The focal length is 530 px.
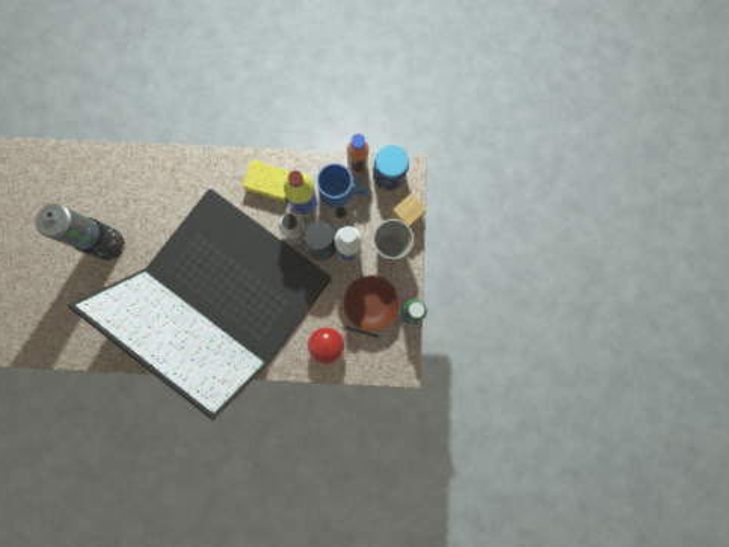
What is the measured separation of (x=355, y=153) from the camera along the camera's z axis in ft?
3.669

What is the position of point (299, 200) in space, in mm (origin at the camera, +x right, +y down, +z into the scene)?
(-133, -149, 1084)

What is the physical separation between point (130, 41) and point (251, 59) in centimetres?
46.3

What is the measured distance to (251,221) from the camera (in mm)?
1196

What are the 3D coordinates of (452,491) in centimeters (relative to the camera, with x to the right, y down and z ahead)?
(29.0, 72.6, 178.8)

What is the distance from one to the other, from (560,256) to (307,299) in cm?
110.3

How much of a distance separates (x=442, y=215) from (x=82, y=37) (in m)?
1.507

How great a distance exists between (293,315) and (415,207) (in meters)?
0.353

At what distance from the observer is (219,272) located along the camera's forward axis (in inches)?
46.35

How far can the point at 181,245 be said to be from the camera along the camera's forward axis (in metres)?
1.185

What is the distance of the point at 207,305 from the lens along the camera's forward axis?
1167 mm

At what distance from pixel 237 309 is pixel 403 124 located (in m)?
1.093

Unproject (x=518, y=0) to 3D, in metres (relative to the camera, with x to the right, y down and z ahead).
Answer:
(0.576, -1.023, 2.040)

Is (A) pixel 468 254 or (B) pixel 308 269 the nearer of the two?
(B) pixel 308 269

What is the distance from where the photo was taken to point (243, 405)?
180.9cm

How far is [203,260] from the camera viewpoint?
1180 millimetres

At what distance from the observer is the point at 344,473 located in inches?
70.35

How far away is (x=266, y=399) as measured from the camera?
181.4cm

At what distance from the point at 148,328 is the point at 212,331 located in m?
0.136
